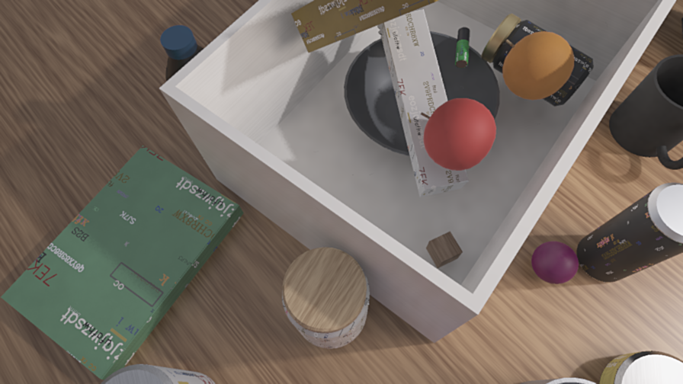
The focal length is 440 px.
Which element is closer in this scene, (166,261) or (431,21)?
(166,261)

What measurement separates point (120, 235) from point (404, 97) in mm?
327

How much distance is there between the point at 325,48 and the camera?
0.536 metres

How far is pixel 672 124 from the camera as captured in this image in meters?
0.461

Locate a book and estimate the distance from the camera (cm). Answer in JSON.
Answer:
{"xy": [123, 261], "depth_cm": 45.6}

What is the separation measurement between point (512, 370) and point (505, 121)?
0.284m

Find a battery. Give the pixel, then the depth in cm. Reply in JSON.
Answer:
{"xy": [463, 47], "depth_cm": 51.2}

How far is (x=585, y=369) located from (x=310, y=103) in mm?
414

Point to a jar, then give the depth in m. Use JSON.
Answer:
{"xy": [326, 296], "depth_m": 0.349}

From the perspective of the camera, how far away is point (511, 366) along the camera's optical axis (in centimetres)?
42.7

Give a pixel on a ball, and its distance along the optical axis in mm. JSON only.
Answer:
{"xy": [554, 262], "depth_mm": 428}

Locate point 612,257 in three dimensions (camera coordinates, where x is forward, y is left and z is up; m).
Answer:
(0.411, -0.251, -0.061)

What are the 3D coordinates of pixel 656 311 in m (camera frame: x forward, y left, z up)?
(0.445, -0.317, -0.120)

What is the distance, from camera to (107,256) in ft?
1.505

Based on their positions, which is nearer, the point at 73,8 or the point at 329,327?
the point at 329,327

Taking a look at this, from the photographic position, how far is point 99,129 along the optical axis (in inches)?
21.77

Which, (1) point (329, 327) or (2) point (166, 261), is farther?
(2) point (166, 261)

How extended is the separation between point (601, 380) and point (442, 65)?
0.380 m

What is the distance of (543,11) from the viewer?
1.757 feet

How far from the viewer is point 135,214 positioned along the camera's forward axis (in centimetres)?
47.8

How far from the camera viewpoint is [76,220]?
476mm
